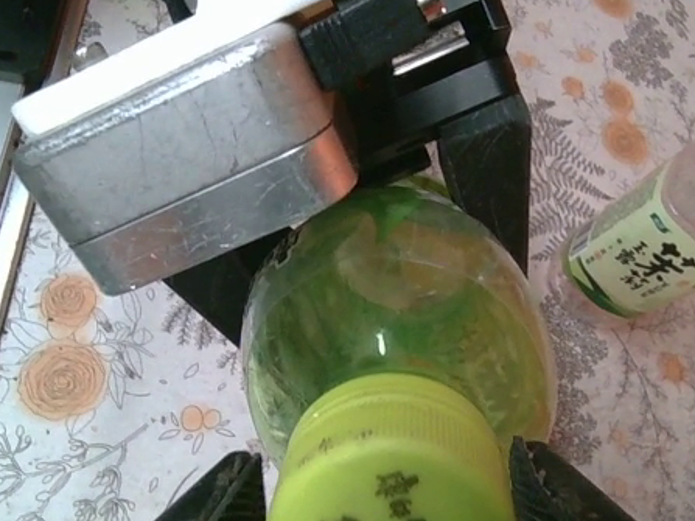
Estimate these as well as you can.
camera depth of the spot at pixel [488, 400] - 4 in.
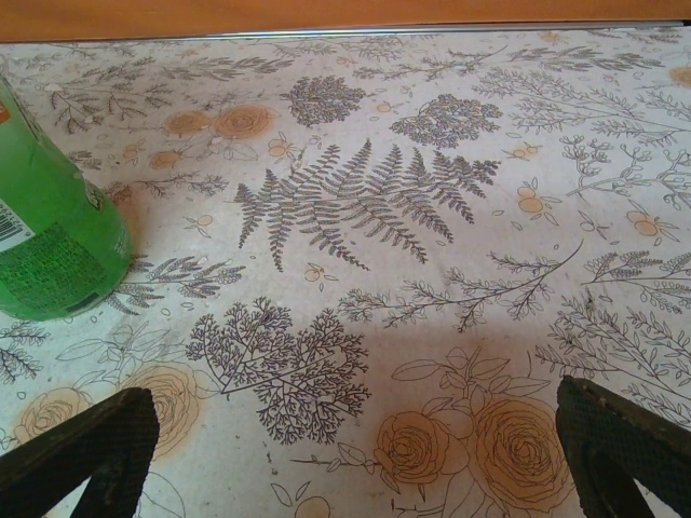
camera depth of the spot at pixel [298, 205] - 9 in.
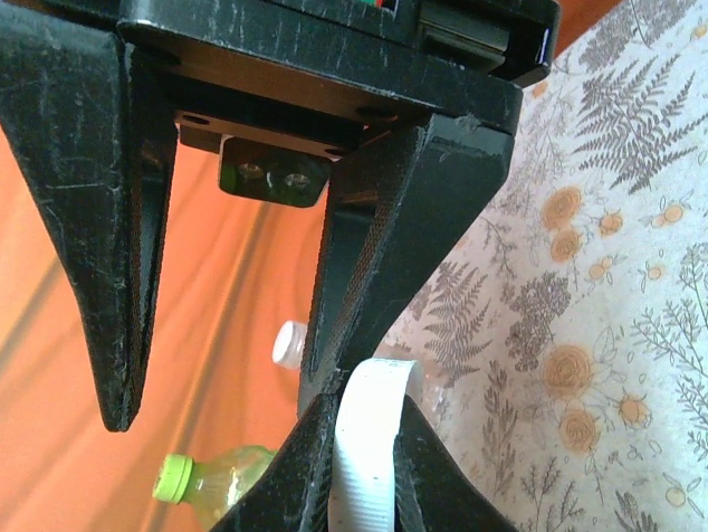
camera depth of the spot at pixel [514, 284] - 15 in.
